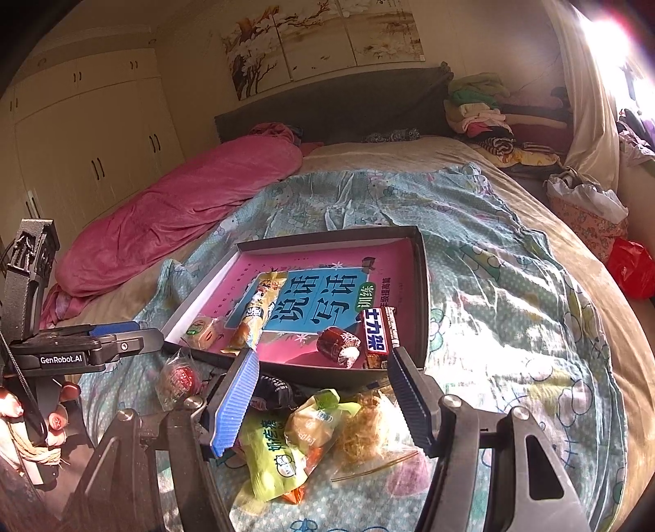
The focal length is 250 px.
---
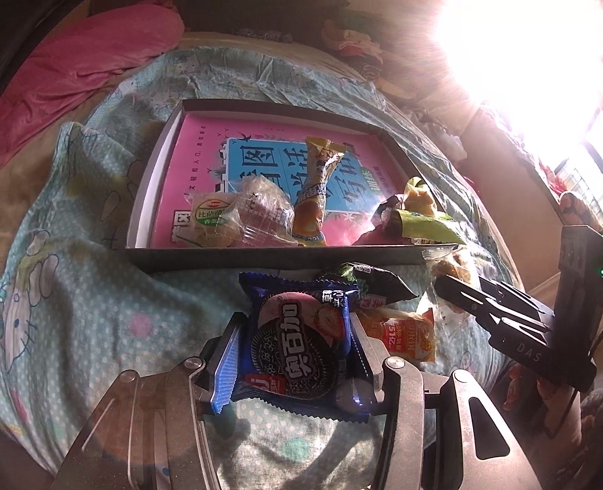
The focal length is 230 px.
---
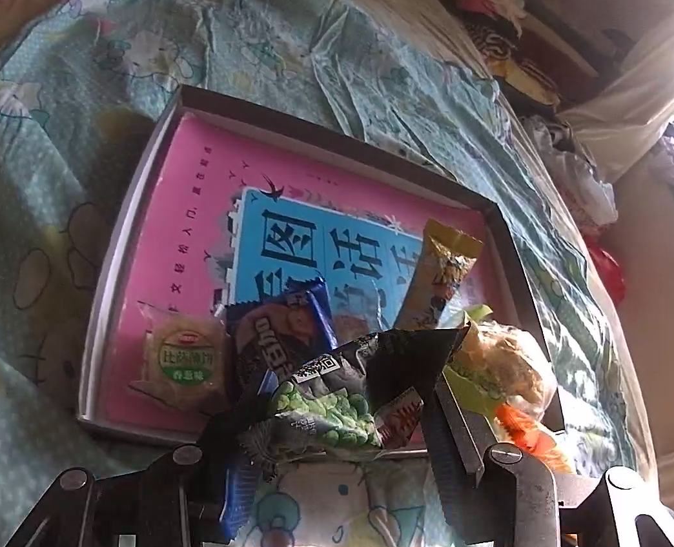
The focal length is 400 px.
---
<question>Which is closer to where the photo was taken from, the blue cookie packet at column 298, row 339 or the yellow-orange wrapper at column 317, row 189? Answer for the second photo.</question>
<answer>blue cookie packet</answer>
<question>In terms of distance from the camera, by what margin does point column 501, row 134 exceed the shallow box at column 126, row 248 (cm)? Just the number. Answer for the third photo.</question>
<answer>42.6</answer>
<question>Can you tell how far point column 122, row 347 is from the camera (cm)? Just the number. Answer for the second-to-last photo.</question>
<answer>10.3</answer>
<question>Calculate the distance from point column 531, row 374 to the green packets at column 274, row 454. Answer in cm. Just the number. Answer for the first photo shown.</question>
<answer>21.7</answer>
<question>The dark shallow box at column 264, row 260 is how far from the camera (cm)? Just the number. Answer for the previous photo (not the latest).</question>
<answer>14.9</answer>
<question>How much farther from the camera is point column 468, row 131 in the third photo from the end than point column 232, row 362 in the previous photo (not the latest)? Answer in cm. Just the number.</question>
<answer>106.9</answer>
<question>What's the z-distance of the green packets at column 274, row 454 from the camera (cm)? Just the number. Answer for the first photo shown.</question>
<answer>13.7</answer>
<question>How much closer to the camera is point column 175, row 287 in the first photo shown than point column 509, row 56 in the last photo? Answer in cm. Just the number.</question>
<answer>97.8</answer>
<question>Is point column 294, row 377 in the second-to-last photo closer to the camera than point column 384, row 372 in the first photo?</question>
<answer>yep</answer>
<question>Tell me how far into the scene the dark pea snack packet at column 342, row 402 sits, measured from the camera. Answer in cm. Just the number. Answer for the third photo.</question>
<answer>9.5</answer>
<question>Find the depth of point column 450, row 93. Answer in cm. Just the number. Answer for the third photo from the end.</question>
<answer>119.1</answer>
